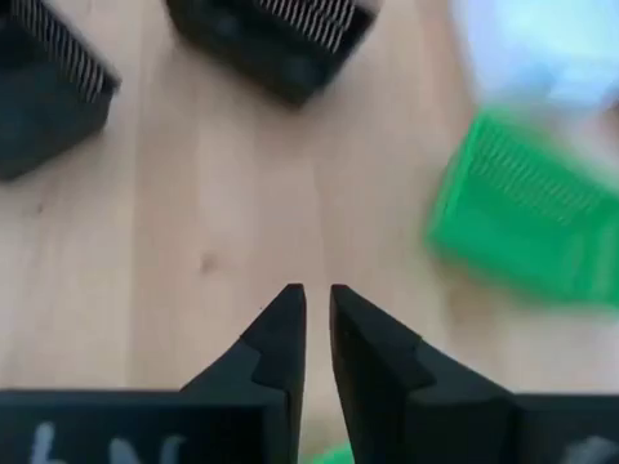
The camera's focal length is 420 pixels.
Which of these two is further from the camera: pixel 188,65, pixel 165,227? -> Pixel 188,65.
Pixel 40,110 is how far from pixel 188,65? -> 123 millimetres.
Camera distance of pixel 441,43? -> 435 millimetres.
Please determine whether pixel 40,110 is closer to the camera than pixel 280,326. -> No.
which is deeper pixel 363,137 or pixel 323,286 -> Pixel 363,137.
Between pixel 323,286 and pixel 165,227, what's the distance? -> 120 millimetres.
